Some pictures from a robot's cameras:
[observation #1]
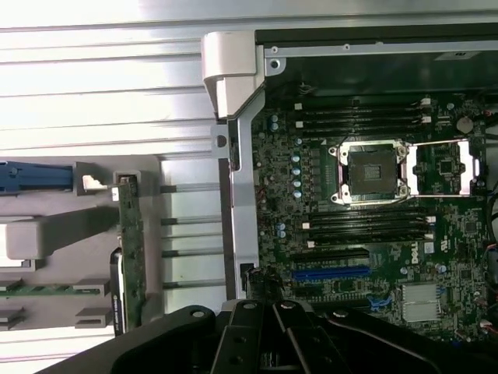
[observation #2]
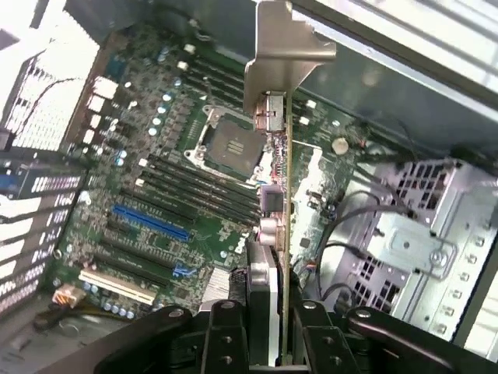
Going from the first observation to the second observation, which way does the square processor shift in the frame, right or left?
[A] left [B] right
A
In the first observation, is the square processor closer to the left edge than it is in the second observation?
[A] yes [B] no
B
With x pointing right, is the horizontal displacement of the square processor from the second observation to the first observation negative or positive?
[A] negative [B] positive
B
